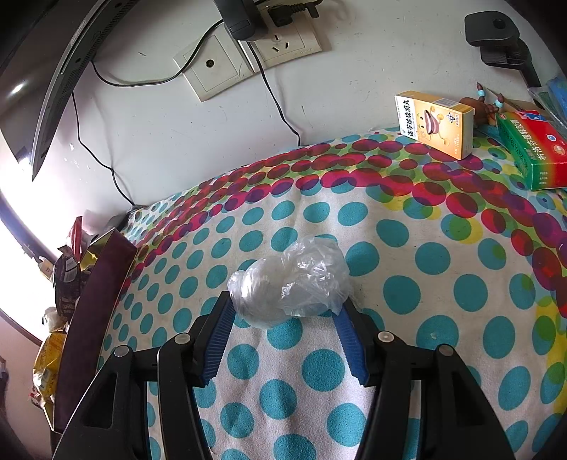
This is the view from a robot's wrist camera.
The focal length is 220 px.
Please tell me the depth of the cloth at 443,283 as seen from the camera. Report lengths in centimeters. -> 10.0 centimeters
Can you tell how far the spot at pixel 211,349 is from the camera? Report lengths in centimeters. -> 7.5 centimeters
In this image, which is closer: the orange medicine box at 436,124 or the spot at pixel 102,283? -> the orange medicine box at 436,124
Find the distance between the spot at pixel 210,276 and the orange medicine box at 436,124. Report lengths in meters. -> 0.260 meters
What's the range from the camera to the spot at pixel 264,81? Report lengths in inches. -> 8.4 inches
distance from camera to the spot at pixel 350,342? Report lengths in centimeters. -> 8.1 centimeters
